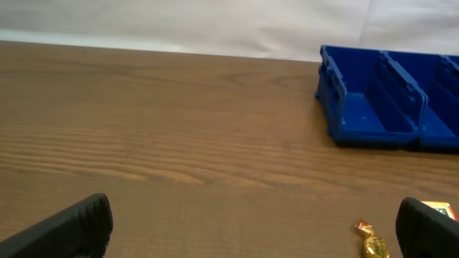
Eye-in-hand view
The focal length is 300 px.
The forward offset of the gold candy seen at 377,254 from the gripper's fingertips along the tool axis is 10.4 cm.
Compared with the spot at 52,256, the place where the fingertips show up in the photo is higher.
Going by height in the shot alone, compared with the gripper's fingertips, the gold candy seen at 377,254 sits lower.
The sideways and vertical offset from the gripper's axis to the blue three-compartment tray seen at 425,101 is 19.4 cm to the right and 7.7 cm down.
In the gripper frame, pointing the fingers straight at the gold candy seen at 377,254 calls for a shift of 10.4 cm to the right and 15.1 cm down.
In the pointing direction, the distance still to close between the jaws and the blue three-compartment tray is 25.7 cm.
